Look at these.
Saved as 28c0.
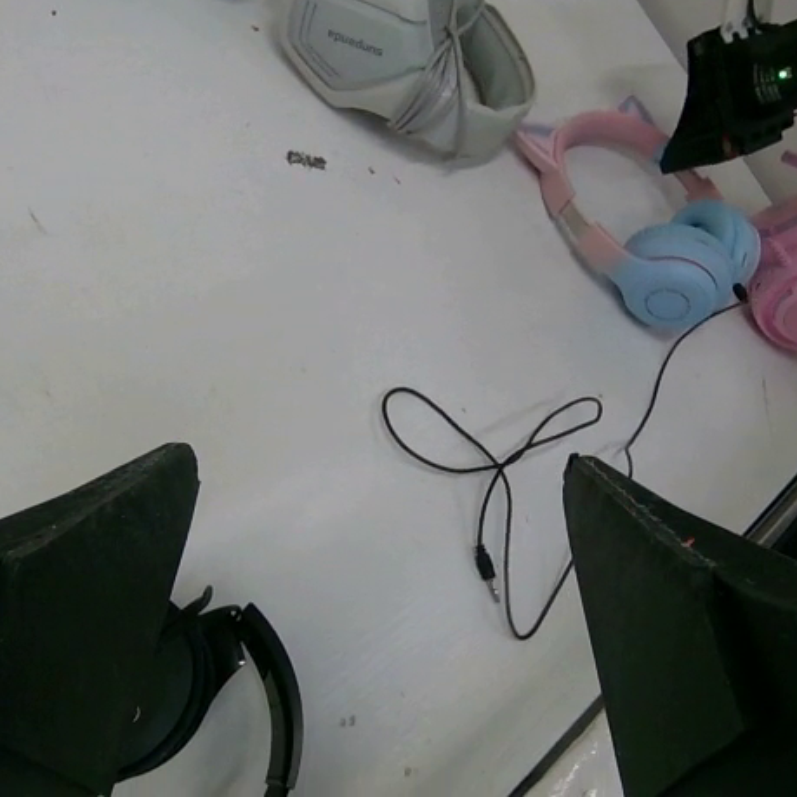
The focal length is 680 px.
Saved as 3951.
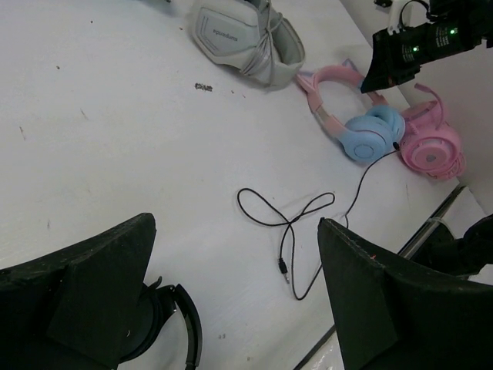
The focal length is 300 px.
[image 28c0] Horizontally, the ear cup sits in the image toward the right.
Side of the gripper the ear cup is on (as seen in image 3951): right
